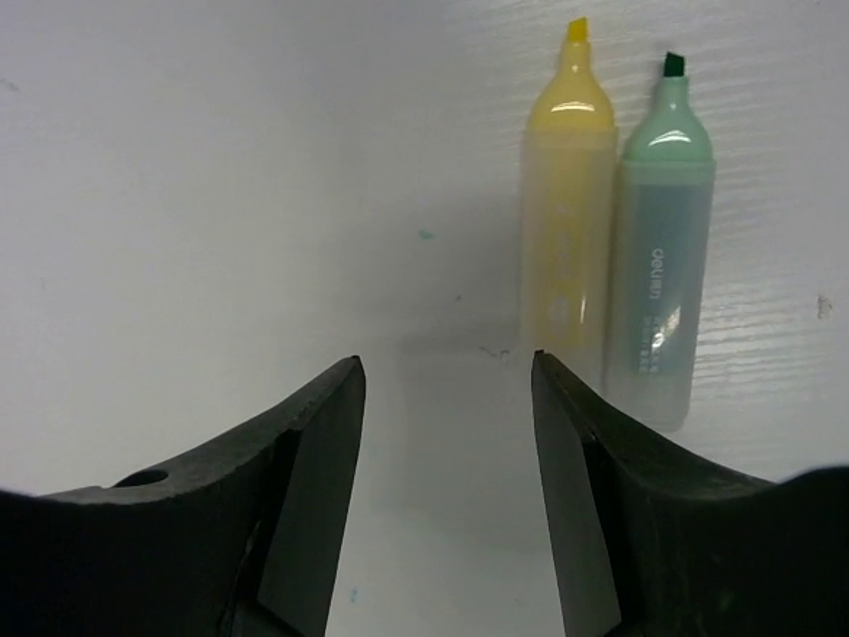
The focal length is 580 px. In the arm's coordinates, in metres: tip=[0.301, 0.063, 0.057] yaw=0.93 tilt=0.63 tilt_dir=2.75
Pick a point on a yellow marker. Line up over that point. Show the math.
Yellow marker: pixel (565, 202)
Going straight down, the gripper lands at: (469, 326)
Gap right in the image ~ 0.029 m
Gap up in the image ~ 0.040 m
Image right, in the arm's axes = (cos(yaw), sin(yaw)) = (cos(0.93), sin(0.93)) = (0.598, 0.802)
Image up, in the arm's axes = (-sin(yaw), cos(yaw)) = (-0.802, 0.598)
Move = gap right * image right + gap up * image up = 0.029 * (0.598, 0.802) + 0.040 * (-0.802, 0.598) = (-0.015, 0.047) m
Target = tip + move = (0.301, 0.063) + (-0.015, 0.047) = (0.286, 0.110) m
Distance to move = sqrt((-0.015)**2 + 0.047**2) = 0.049 m
Lined up before moving (within 0.02 m)? 0.049 >= 0.02, so no
